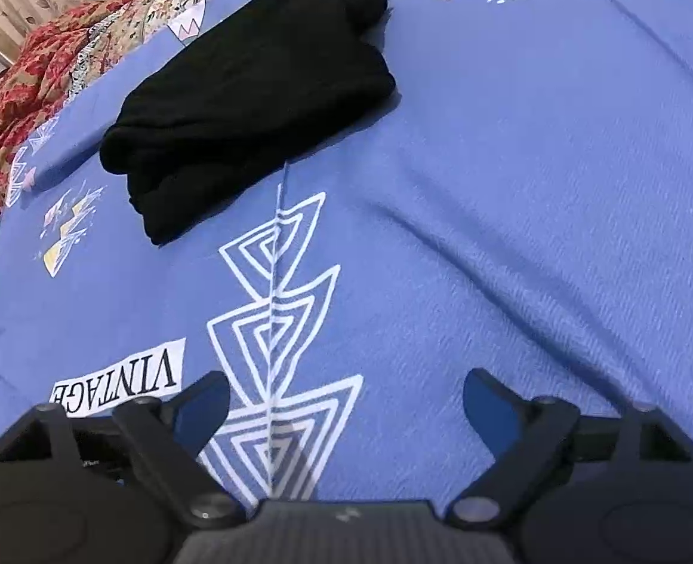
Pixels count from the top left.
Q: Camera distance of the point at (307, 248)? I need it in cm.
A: 23.0
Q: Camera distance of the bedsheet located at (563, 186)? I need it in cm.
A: 16.7
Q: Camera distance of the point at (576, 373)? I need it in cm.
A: 13.0
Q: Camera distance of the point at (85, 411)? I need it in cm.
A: 26.6
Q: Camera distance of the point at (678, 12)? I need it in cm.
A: 17.5
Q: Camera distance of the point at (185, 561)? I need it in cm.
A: 4.5
